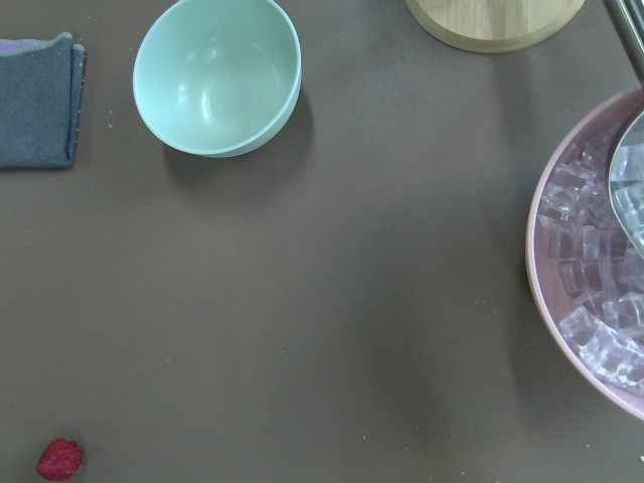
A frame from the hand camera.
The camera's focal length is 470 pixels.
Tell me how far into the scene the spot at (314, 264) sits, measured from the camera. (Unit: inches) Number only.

14.8

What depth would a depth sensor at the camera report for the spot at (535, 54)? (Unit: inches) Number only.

14.4

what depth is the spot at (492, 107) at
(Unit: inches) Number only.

14.4

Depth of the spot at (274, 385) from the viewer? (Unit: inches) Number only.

14.5

